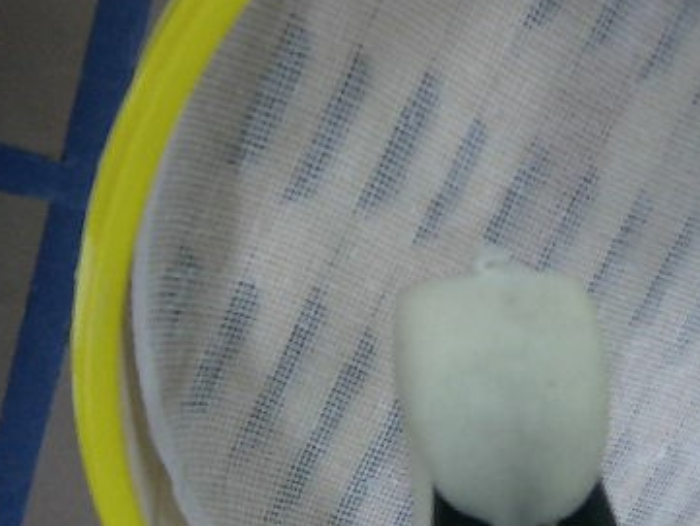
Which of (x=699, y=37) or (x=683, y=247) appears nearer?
(x=699, y=37)

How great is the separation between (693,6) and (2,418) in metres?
0.18

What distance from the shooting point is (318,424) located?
203 mm

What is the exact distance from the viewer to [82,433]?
0.16 metres

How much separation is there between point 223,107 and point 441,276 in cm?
6.3

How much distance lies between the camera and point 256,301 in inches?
7.61

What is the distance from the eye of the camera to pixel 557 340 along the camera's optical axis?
13.6 centimetres

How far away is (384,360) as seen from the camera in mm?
207

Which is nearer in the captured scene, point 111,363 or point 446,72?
point 111,363

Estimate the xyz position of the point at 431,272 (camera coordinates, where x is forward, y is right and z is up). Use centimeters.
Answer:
(20.3, 1.9, -0.2)

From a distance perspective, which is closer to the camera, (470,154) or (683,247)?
(470,154)

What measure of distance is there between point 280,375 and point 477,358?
0.07 meters

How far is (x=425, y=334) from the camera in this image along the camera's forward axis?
0.14 meters

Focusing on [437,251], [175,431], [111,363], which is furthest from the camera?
[437,251]

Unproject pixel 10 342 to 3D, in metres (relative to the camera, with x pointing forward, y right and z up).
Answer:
(0.208, -0.074, -0.017)

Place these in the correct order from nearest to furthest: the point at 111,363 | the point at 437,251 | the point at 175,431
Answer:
the point at 111,363 < the point at 175,431 < the point at 437,251

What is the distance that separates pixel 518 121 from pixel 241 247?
0.214ft

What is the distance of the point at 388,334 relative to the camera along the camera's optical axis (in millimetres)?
207

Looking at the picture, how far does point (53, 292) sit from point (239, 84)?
6.7 cm

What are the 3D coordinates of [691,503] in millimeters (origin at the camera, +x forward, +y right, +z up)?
(238, 92, -65)

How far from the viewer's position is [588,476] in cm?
13.5

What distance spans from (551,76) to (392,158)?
3.9 centimetres

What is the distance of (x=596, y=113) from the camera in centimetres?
19.8
